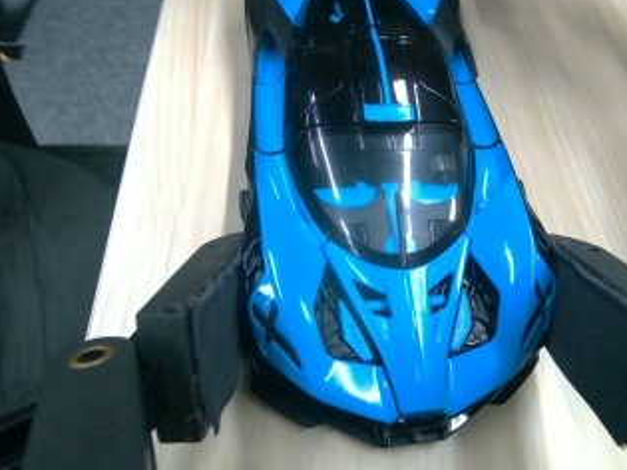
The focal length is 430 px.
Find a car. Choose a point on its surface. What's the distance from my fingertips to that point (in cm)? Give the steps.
Where the fingertips would meet: pixel (389, 264), depth ≈ 11.2 cm
Car: pixel (401, 283), depth ≈ 7.7 cm
Forward = object depth − fingertip depth = 7.7 − 11.2 = -3.5 cm
Right of the fingertips ≈ -0.1 cm
Down from the fingertips ≈ 0.1 cm
Distance = √(forward² + right² + down²) = √((-3.5)² + (-0.1)² + 0.1²) = 3.5 cm
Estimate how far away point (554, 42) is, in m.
0.168
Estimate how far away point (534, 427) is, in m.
0.101
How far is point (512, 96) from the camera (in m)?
0.151
